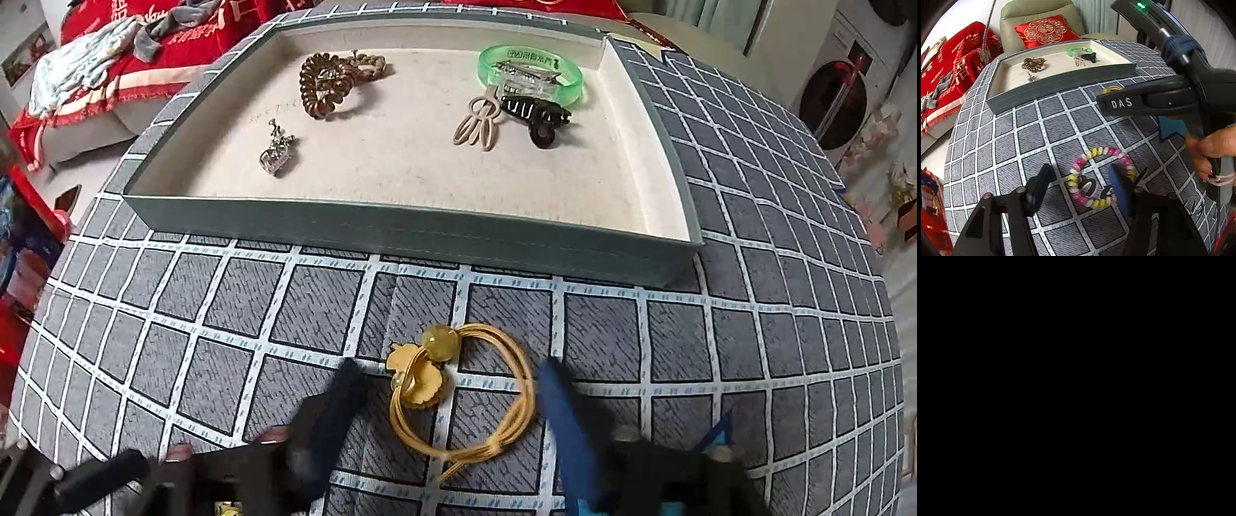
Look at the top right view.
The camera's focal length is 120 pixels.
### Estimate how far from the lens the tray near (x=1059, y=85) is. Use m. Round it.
around 0.18 m

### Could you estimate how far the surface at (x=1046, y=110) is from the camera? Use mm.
around 171 mm

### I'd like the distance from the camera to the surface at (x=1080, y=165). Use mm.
around 124 mm

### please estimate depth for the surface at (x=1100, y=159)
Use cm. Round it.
around 13 cm

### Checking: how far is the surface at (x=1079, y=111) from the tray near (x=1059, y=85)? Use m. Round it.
around 0.06 m

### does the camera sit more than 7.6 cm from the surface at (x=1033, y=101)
yes

